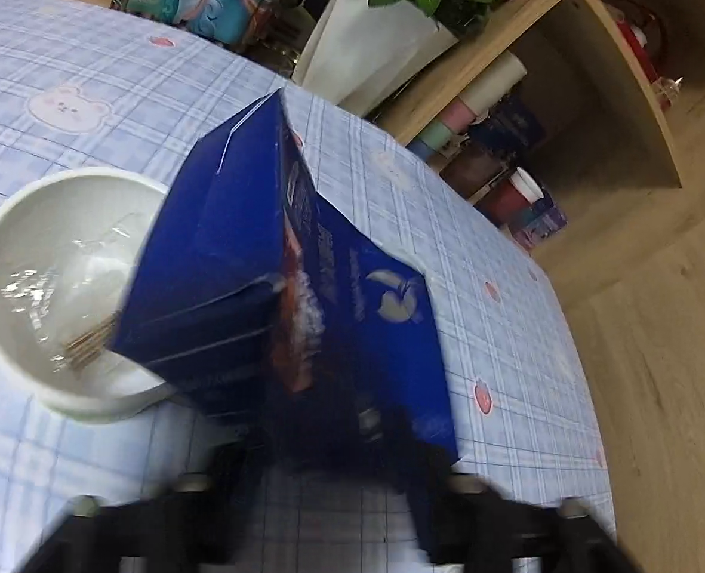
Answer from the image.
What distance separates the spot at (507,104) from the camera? Approximately 64.8 centimetres.
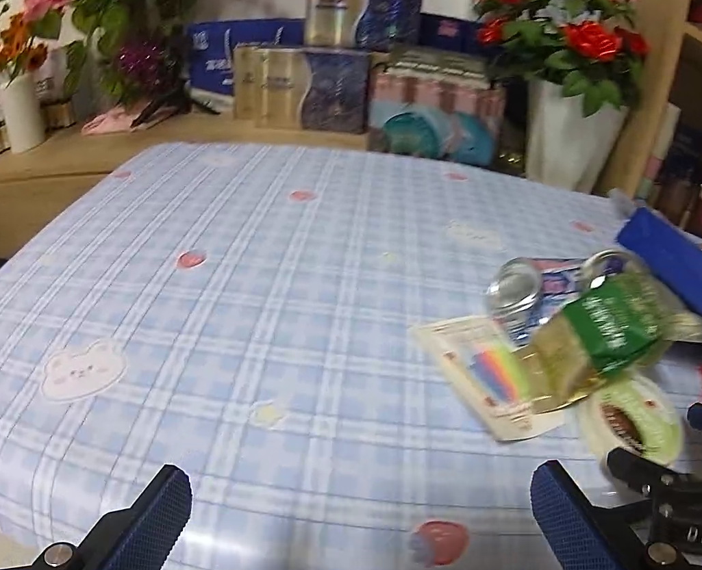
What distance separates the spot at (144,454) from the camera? Approximately 19.7 centimetres.
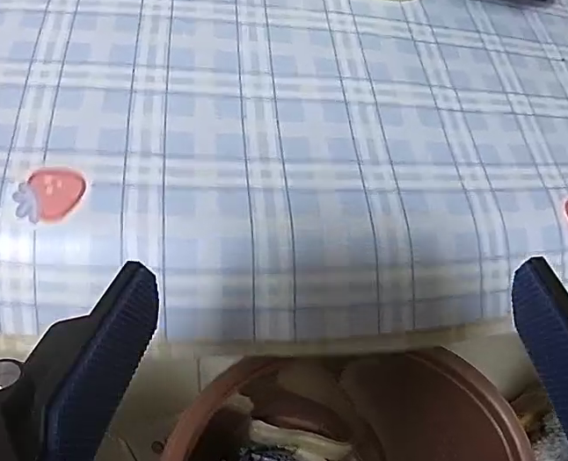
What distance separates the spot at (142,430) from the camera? Approximately 58.0 centimetres.
